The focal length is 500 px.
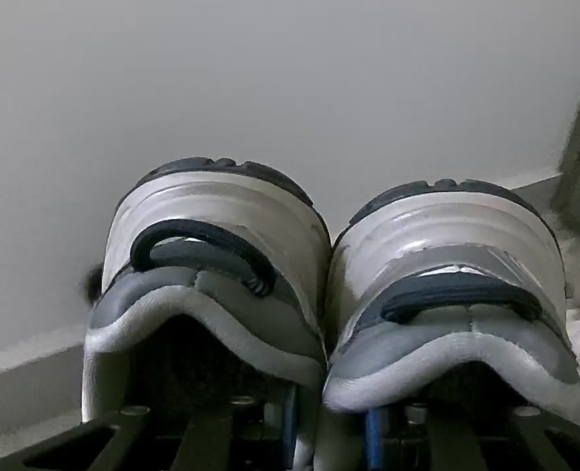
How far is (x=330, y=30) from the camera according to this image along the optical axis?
0.993ft

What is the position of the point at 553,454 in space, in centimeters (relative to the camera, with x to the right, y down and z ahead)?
(4.0, 3.4, 6.3)

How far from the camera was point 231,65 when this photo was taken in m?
0.282

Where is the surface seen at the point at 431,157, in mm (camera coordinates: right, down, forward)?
(127, -72, 430)

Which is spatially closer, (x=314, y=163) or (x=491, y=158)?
(x=314, y=163)

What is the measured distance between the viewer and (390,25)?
32.4 cm

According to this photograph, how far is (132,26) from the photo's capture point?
0.236 meters

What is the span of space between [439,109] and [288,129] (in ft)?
0.492

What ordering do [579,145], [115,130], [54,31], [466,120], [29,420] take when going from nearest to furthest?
[54,31]
[115,130]
[29,420]
[466,120]
[579,145]

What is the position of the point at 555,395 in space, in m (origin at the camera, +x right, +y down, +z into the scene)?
(0.049, 0.030, 0.079)

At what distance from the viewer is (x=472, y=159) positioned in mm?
468

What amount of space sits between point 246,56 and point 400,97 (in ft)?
0.462

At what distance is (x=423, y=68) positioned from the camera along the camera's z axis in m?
0.364

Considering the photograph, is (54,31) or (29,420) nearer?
(54,31)

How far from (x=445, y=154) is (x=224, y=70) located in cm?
24.5

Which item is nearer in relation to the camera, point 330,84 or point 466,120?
point 330,84

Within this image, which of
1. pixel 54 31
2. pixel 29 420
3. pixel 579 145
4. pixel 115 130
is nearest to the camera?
pixel 54 31

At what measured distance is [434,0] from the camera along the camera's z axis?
1.080 ft

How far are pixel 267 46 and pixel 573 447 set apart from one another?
274mm

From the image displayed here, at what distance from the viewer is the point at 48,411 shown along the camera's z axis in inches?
12.63

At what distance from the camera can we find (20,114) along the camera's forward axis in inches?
8.92

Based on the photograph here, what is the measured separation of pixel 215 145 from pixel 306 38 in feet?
0.295

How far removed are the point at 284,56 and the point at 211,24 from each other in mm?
56
